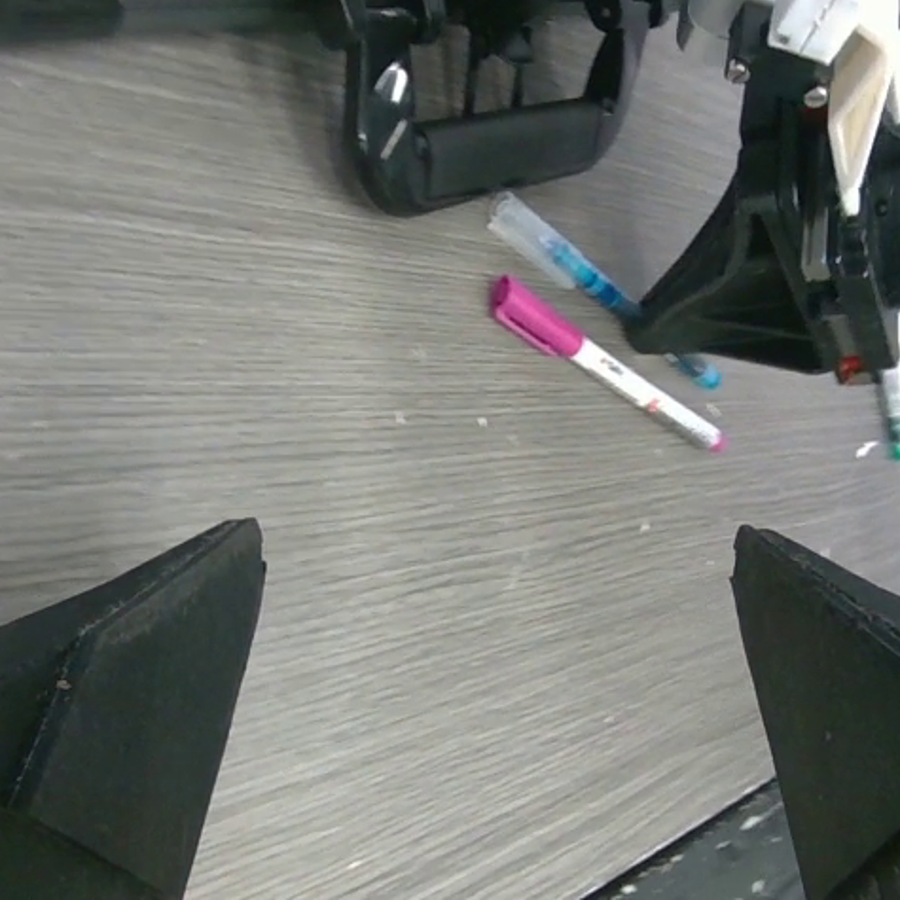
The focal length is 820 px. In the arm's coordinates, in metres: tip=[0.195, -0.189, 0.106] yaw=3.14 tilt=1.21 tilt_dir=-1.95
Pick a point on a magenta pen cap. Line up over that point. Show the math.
Magenta pen cap: at (523, 313)
Going straight down, the gripper lands at: (246, 565)
Error right in the picture ≈ 0.091 m
Error up in the picture ≈ 0.089 m
Picture right, in the arm's axes = (cos(yaw), sin(yaw)) = (cos(3.14), sin(3.14)) = (-1.000, 0.002)
Picture up, in the arm's axes = (-sin(yaw), cos(yaw)) = (-0.002, -1.000)
Move = error right × picture right + error up × picture up = 0.091 × (-1.000, 0.002) + 0.089 × (-0.002, -1.000) = (-0.091, -0.089) m
Target = tip + move = (0.195, -0.189) + (-0.091, -0.089) = (0.104, -0.278) m
Length of the move = √((-0.091)² + (-0.089)²) = 0.127 m
Already lined up (within 0.02 m)? 0.127 ≥ 0.02, so no
